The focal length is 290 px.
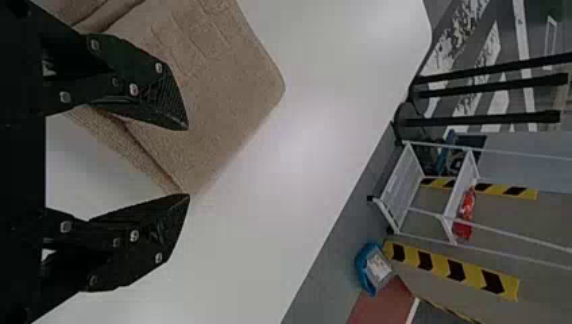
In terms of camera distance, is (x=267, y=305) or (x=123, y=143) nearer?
(x=123, y=143)

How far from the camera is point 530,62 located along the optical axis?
1.537 m

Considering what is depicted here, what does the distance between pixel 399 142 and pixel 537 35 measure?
14.758 feet

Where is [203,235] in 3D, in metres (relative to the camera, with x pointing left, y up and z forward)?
(0.095, -0.082, 0.319)

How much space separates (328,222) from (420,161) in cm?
214.7

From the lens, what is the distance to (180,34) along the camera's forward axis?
26.8 centimetres

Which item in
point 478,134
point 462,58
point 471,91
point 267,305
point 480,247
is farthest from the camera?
point 462,58

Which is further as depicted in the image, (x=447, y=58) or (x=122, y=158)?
(x=447, y=58)

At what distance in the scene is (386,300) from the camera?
2217 millimetres

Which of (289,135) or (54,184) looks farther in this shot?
(289,135)

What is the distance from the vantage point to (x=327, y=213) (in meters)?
0.452

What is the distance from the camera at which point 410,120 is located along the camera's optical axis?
2.139 metres

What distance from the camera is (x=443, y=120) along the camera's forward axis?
1.993 metres

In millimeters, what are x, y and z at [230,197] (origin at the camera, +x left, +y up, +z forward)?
(70, -43, 339)

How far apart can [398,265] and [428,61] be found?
164.4 cm

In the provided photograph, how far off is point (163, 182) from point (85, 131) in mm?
75

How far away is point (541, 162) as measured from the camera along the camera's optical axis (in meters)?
1.924

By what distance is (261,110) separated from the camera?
32.6 centimetres

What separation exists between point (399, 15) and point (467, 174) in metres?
1.603

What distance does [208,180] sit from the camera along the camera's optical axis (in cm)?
29.0

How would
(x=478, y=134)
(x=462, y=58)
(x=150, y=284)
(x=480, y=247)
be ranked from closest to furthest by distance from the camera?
(x=150, y=284), (x=480, y=247), (x=478, y=134), (x=462, y=58)

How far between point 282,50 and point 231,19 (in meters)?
0.095

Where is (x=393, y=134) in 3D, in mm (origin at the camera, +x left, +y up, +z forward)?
(-746, 192, 2120)
